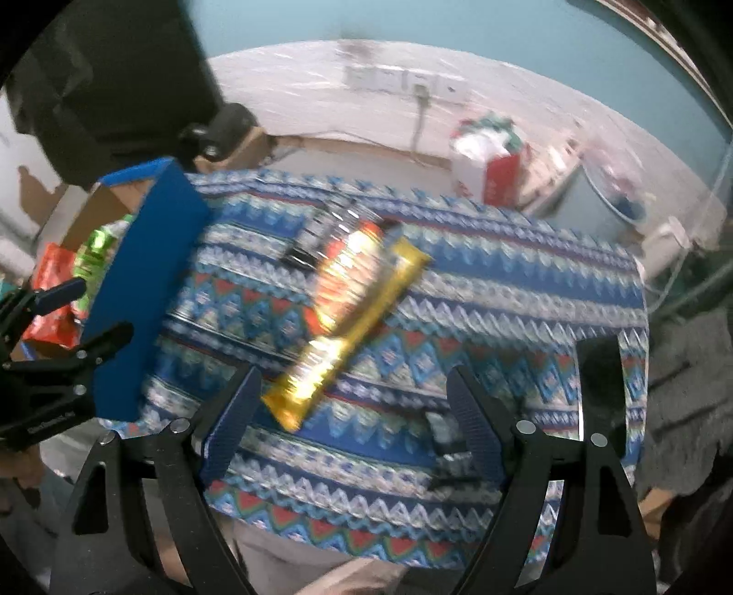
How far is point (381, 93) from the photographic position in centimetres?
65.4

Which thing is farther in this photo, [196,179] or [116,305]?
[196,179]

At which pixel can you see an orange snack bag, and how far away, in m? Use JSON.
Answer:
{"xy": [348, 279], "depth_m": 0.223}

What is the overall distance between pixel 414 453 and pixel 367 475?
0.159 ft

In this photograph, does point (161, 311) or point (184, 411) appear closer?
point (184, 411)

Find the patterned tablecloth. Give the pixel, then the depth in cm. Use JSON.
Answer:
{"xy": [503, 283], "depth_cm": 28.2}

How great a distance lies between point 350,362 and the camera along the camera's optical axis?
274 millimetres

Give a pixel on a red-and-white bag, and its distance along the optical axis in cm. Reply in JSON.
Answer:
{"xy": [490, 169], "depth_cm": 53.3}

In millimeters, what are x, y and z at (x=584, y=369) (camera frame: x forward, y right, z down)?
(229, 255, 81)

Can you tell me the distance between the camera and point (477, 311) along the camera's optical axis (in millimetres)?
281

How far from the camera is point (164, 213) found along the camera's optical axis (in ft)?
0.860

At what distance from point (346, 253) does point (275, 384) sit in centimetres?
13.7

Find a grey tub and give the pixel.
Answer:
(604,203)

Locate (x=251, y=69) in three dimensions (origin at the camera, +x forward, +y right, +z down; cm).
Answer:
(64.9, -33.3, -73.4)

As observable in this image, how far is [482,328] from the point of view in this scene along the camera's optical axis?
275mm

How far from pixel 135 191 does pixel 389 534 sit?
0.542 m

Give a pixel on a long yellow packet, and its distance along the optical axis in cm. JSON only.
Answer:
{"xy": [348, 334], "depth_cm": 25.2}

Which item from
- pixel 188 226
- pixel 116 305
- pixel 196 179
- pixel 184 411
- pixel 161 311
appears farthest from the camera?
pixel 196 179

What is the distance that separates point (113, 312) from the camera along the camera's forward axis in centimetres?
20.8

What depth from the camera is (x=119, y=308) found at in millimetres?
216

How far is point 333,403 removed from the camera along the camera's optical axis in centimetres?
25.8

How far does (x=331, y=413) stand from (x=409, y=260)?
0.167 meters

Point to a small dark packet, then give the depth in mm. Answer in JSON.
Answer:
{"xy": [449, 448], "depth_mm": 202}
